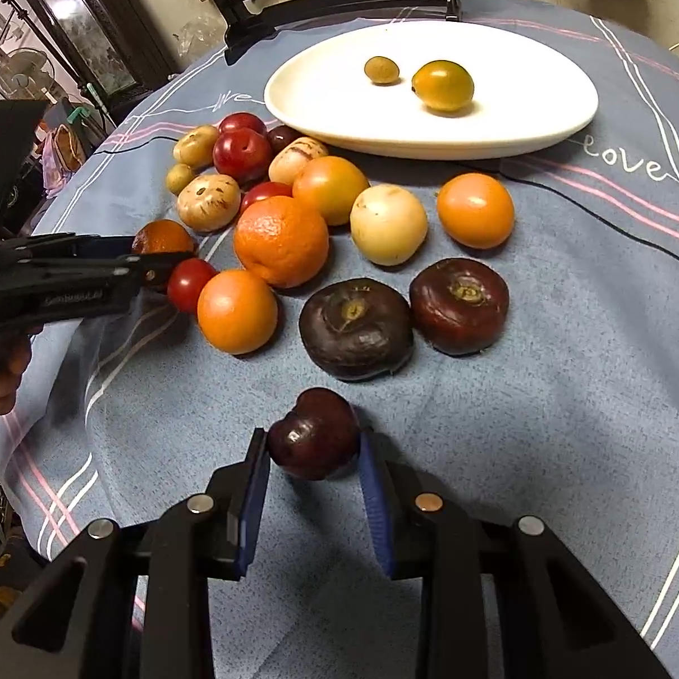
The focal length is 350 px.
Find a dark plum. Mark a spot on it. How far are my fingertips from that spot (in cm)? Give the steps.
Where the fingertips would meet: at (318, 445), depth ≈ 12.9 cm
Dark plum: at (315, 434), depth ≈ 10.8 cm
Ahead = object depth − fingertip depth = 10.8 − 12.9 = -2.1 cm
Right of the fingertips ≈ -0.1 cm
Down from the fingertips ≈ -1.0 cm
Straight-line distance = √(ahead² + right² + down²) = √((-2.1)² + (-0.1)² + (-1.0)²) = 2.3 cm
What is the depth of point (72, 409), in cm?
19.0
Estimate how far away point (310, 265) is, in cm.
15.3
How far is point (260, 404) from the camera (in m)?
0.151
